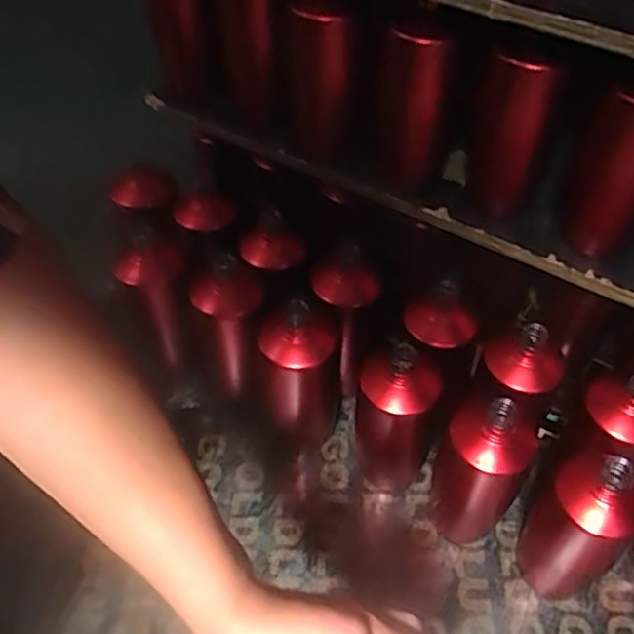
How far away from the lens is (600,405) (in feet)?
1.829

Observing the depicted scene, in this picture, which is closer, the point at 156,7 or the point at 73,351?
the point at 73,351

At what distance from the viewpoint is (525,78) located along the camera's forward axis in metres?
0.572

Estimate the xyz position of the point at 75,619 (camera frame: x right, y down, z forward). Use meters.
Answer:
(-0.232, 0.292, 0.610)

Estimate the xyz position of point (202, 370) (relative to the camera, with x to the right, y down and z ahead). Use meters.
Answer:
(-0.144, 0.067, 0.799)

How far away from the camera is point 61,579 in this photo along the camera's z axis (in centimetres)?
63.1

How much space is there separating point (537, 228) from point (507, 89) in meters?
0.145

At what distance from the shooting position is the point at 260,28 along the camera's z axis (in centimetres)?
64.4

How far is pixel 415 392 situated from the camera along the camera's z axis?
0.589 metres

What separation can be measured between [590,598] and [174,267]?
0.562 m

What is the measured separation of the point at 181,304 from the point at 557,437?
18.81 inches

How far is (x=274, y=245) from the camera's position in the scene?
708 mm

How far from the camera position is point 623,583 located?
61.6cm

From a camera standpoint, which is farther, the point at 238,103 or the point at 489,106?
the point at 238,103

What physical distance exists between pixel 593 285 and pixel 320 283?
0.276 meters

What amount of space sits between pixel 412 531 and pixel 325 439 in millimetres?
142

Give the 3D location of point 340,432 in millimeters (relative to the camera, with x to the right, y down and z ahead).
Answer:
(29, 138, 745)

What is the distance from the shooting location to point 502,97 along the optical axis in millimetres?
617

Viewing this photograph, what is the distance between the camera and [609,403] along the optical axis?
21.71 inches

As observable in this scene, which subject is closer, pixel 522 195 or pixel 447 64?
pixel 447 64

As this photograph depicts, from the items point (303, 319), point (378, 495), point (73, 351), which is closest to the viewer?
point (73, 351)

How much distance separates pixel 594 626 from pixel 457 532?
6.14 inches

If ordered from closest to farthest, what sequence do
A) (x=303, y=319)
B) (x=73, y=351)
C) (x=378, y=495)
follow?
(x=73, y=351), (x=303, y=319), (x=378, y=495)
